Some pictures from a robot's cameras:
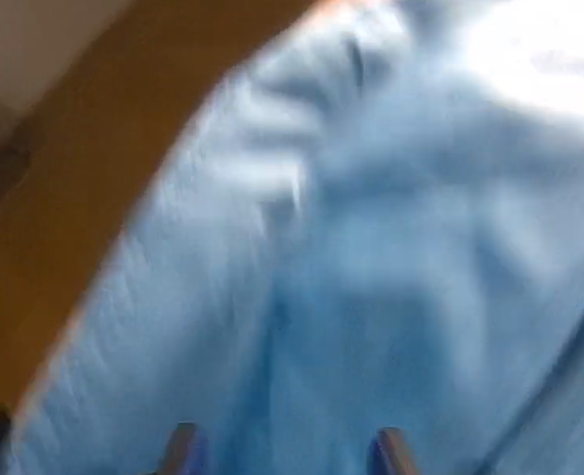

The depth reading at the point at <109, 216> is 1.1m.
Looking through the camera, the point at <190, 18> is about 1.6m away.
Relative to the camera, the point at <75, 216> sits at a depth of 1.2m.
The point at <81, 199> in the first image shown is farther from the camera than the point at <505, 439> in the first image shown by 1.1m.
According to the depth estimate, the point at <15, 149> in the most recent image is 1.9m from the camera.
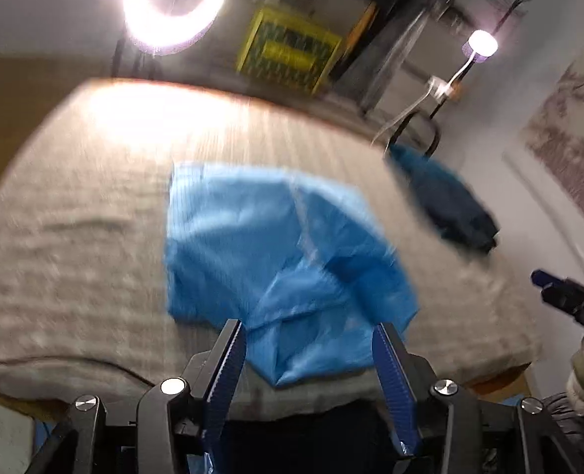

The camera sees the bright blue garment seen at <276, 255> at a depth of 0.4m.
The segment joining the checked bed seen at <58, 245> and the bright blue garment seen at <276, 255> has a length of 0.3m.
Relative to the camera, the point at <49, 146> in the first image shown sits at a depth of 1.7m.
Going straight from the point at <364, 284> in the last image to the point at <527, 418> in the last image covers 0.3m.
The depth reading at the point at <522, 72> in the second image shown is 1.2m.
